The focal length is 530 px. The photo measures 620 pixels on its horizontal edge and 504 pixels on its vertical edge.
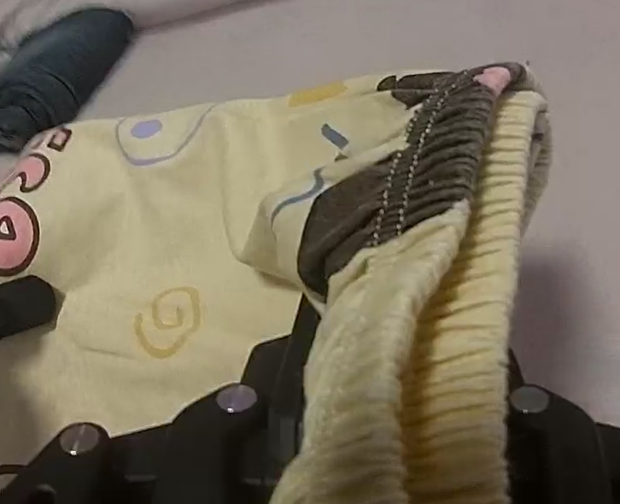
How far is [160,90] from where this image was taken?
51.0cm

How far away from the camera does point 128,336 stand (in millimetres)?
185

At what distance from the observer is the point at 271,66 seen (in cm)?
44.3

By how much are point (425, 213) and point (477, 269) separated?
0.01 m

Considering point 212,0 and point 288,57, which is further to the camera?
point 212,0

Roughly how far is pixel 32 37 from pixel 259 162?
2.065 ft

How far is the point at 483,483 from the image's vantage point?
0.07m

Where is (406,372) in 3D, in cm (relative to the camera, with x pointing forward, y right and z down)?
(8.2, 1.5, 2.0)

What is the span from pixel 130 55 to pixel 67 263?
0.51 m

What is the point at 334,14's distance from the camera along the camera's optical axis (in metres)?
0.46

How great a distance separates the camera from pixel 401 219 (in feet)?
0.31

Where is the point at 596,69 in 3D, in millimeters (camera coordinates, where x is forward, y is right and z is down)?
(278, 178, -111)

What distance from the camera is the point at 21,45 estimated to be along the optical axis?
611mm

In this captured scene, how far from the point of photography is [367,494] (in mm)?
71

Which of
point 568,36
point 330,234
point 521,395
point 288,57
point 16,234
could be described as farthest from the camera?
point 288,57

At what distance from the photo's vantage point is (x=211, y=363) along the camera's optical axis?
0.17 meters

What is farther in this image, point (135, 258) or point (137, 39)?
point (137, 39)

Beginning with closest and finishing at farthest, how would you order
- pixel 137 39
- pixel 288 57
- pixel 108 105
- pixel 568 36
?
pixel 568 36 < pixel 288 57 < pixel 108 105 < pixel 137 39

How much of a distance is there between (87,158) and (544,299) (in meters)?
0.21

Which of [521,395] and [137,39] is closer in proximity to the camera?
[521,395]

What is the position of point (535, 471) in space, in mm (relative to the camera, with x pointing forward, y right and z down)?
(70, 33, 35)

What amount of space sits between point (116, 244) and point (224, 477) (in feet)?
0.50
